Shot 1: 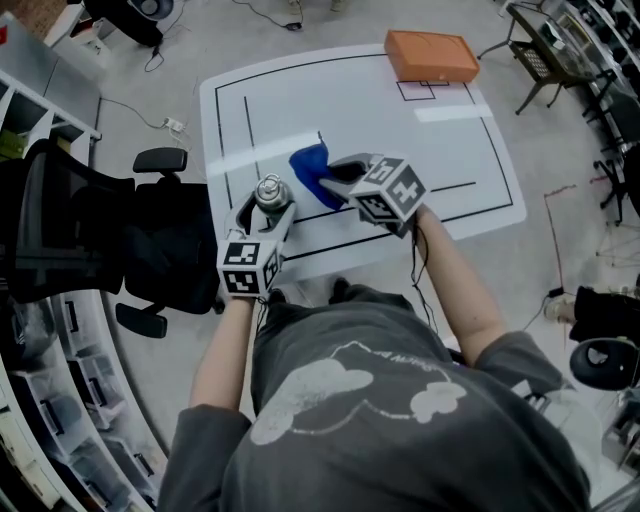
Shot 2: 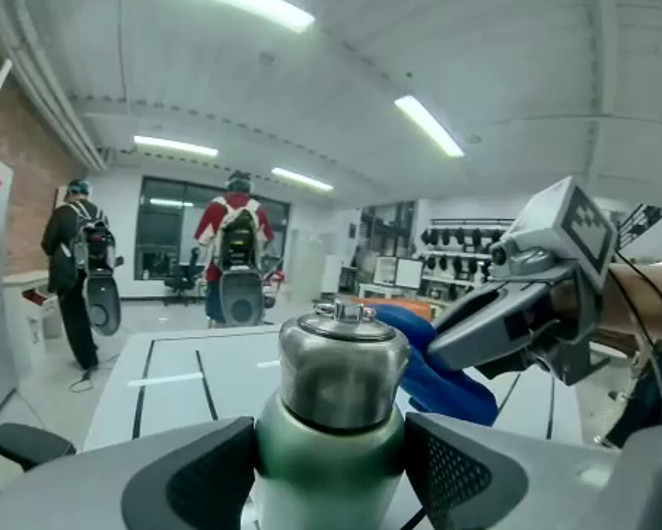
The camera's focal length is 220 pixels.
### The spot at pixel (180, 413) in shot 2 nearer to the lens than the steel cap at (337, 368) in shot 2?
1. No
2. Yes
1

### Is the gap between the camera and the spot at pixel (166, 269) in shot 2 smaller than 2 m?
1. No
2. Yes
1

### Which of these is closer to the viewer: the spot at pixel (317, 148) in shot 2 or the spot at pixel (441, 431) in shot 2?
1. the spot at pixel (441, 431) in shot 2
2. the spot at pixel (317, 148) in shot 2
1

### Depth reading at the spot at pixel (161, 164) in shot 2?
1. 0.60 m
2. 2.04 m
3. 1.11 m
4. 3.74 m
4

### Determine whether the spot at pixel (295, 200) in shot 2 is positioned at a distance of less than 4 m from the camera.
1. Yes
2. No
2

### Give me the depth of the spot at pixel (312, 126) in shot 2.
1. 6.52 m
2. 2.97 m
2

